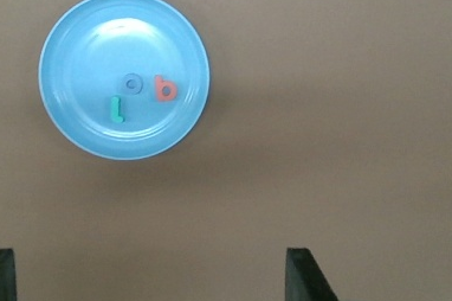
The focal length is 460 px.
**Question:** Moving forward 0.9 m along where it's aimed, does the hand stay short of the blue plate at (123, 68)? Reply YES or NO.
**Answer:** NO

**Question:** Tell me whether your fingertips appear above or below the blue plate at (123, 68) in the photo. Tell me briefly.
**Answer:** In the photo, the fingertips are below the blue plate at (123, 68).

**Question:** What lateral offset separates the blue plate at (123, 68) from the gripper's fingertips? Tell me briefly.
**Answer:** My estimate is 0.060 m left.

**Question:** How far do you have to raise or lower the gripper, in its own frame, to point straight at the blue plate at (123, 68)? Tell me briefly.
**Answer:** That's 0.048 m up, gripper frame.

